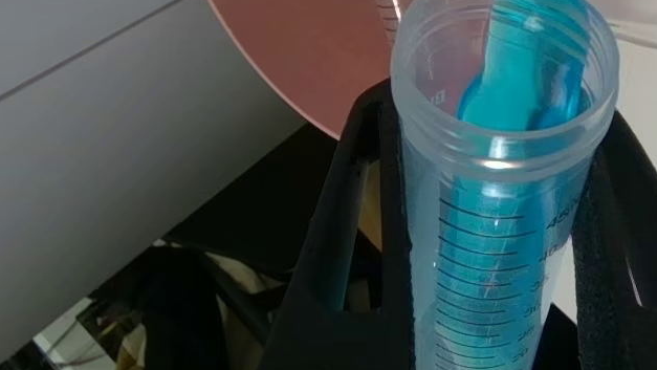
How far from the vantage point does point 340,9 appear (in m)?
0.282

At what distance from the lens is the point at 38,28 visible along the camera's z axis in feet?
1.172

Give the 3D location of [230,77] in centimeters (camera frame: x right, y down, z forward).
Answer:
(-7.9, -9.0, 56.9)

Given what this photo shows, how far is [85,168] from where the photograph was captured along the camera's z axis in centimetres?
50.0

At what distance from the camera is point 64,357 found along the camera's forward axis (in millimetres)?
2341

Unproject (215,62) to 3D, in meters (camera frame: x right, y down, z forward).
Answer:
(-0.085, -0.095, 0.530)

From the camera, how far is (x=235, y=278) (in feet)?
3.522

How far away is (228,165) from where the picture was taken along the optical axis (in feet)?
2.396

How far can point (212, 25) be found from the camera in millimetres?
482

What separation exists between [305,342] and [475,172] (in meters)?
0.037

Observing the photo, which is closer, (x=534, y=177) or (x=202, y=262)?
(x=534, y=177)

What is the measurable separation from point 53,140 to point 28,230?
0.093 meters

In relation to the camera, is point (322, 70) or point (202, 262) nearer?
point (322, 70)

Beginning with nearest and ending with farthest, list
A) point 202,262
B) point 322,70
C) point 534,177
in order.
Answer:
point 534,177 < point 322,70 < point 202,262

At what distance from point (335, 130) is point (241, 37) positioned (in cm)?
5.4

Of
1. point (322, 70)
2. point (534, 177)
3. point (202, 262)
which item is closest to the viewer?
point (534, 177)

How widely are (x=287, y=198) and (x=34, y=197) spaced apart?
21.09 inches

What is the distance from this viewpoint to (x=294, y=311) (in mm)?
82

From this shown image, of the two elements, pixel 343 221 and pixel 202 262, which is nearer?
pixel 343 221

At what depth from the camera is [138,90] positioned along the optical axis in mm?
474

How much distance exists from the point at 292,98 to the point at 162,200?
1.373ft

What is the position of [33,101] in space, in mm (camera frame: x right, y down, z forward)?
(-162, -48, 399)

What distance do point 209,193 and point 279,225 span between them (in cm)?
24.7
